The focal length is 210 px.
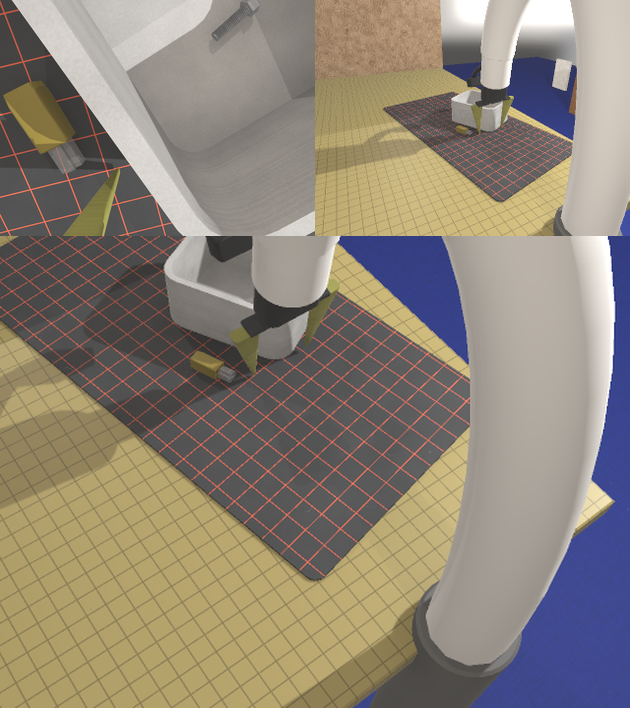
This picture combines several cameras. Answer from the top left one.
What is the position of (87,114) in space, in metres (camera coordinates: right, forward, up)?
(-0.038, 0.114, 0.002)

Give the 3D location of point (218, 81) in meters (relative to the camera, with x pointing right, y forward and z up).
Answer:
(0.032, 0.111, 0.020)

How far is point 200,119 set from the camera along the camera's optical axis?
0.115 m

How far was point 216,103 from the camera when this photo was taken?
11.4 centimetres

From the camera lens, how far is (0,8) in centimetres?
9.9

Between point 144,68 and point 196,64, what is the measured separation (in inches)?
1.07

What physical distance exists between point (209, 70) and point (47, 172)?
10.7 cm

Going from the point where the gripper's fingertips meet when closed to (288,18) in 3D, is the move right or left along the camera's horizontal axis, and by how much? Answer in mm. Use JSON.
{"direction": "right", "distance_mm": 55}

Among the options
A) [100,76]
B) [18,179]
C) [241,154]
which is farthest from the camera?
[18,179]

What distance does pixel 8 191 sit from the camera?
0.398ft

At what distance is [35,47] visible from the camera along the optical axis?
10.4 centimetres

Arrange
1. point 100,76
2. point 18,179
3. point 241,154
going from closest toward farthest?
point 100,76
point 241,154
point 18,179

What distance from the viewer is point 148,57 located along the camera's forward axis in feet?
0.347

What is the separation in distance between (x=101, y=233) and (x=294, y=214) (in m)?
0.067

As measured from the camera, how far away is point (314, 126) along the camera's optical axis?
0.087 meters

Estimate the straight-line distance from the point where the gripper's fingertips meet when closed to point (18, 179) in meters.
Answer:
0.091

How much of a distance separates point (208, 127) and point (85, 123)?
6.8 cm

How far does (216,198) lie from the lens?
7.7 centimetres

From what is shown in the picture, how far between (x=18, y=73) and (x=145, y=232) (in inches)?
4.69

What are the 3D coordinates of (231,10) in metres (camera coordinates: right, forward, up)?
(0.037, 0.103, 0.053)

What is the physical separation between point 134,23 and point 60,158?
0.076 meters

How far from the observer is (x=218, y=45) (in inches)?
4.20

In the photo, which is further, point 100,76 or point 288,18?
point 288,18

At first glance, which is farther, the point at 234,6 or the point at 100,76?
the point at 234,6

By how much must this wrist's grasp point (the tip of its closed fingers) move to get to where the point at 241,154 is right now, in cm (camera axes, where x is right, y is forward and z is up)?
(2.8, -2.0, 1.3)

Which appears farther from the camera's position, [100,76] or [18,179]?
[18,179]
